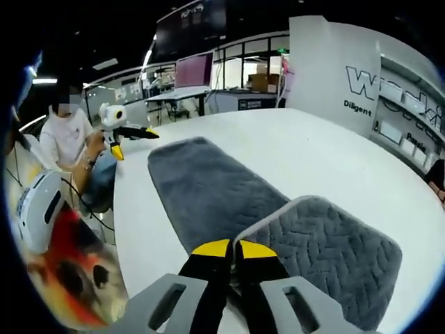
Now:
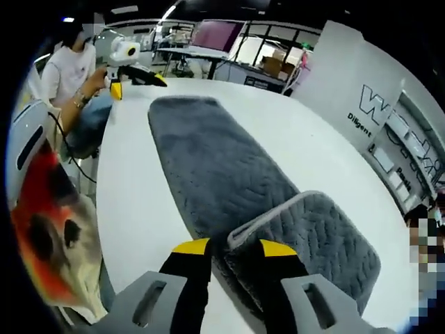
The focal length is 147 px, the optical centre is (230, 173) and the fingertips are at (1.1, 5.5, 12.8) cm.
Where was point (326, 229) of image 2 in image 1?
[325, 232]
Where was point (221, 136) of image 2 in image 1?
[212, 170]
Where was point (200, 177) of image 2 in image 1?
[196, 213]
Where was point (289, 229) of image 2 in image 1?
[277, 240]
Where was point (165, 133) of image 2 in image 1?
[162, 181]
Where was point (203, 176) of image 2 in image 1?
[198, 211]
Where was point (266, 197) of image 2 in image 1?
[258, 217]
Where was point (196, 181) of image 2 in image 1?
[192, 217]
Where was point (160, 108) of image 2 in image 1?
[156, 159]
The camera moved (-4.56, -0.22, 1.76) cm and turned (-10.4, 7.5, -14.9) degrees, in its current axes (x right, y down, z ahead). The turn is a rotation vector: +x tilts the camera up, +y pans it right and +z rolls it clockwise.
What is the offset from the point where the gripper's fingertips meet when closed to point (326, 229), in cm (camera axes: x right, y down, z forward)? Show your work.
In image 1: (325, 232)
Lens distortion: too large to triangulate
Depth by eye ≈ 15.2 cm
Right of the camera ≈ 12.5 cm
Down from the camera ≈ 7.4 cm
From the fingertips = (right, down, depth) - fingertips = (12.5, 7.4, 15.2) - (1.1, 5.5, 12.8) = (11.4, 1.9, 2.4) cm
Between the fingers? no
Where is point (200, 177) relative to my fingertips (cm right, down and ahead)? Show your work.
In image 1: (196, 213)
Lens distortion: small
Corrected for the turn = (196, 213) rotated by (10.4, -7.5, 14.9) degrees = (170, 174)
Shift in x = 170 - 200 = -30 px
Pixels from centre = 170 - 230 = -60 px
Depth = (focal length · move right - pixels from centre · move ahead) / shift = (147 · (-4.56) - (-60) · 1.76) / (-30) = (-670.32 - (-105.6)) / (-30) = -564.72 / (-30) = 18.8 cm
Right of the camera = (x - centre x) · depth / focal length = (200 - 230) · 18.8 / 147 = -3.8 cm
Down from the camera = (y - centre y) · depth / focal length = (177 - 173) · 18.8 / 147 = 0.5 cm
From the fingertips = (right, down, depth) - fingertips = (-3.8, 0.5, 18.8) - (1.1, 5.5, 12.8) = (-4.9, -5.0, 6.0) cm
Between the fingers? no
